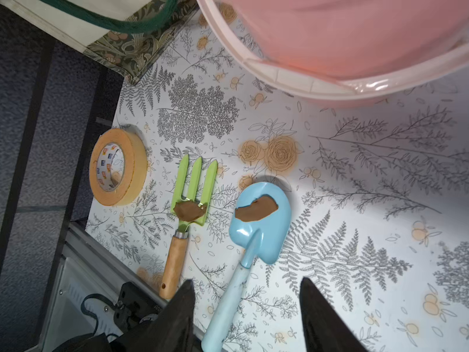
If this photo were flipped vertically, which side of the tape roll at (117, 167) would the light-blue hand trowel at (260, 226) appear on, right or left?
right
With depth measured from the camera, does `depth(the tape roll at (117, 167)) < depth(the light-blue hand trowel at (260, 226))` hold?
no
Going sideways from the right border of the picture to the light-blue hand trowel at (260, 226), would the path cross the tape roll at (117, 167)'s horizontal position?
no
